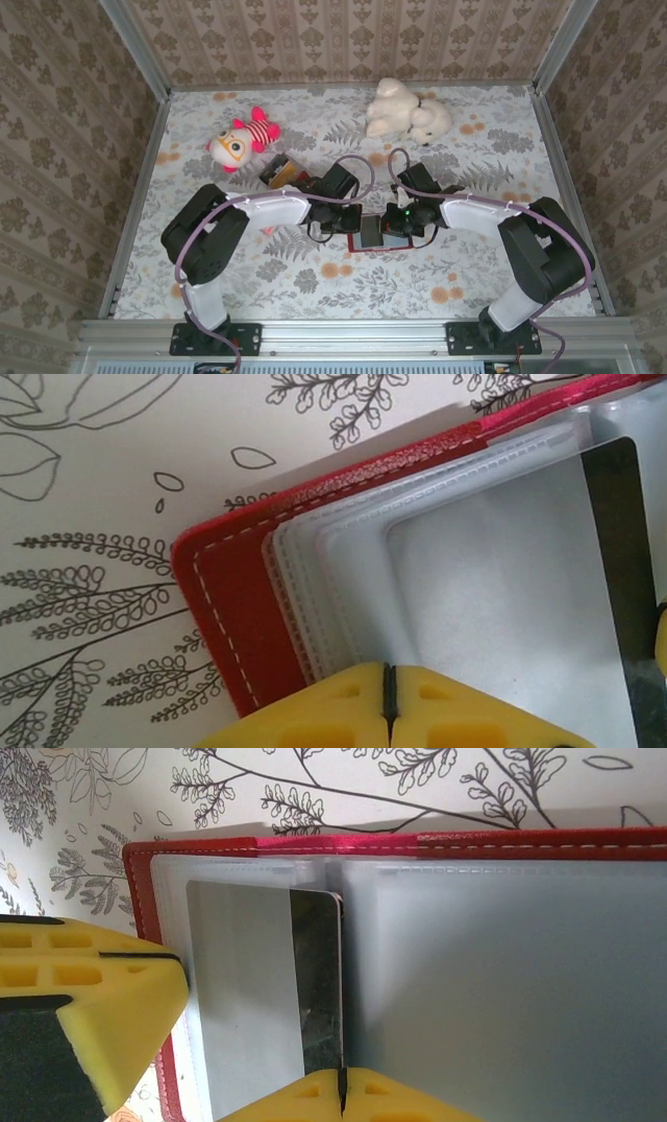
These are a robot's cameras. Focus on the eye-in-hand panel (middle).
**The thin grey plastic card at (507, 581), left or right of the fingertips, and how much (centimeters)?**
Right 2.3 cm

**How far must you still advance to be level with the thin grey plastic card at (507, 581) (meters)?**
0.014 m

